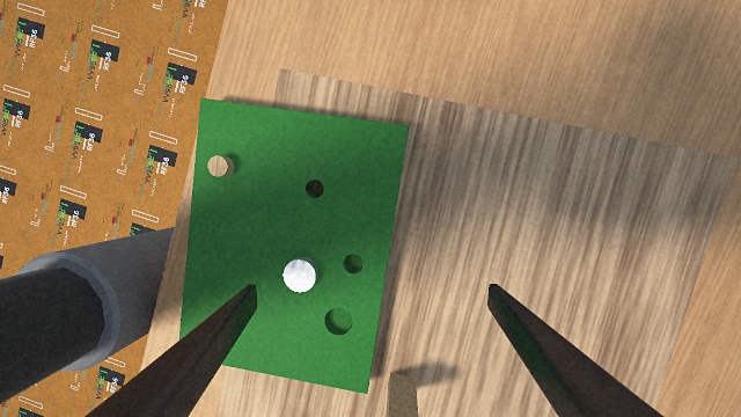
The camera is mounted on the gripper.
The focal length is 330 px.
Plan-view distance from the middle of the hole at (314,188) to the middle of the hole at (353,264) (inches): 2 inches
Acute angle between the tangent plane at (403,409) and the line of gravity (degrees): 0°
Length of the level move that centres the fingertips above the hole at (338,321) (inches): 2 inches
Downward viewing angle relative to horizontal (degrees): 83°
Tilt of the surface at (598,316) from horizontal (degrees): 0°
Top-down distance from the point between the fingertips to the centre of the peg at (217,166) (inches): 5 inches
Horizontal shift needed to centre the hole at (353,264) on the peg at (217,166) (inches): 4 inches
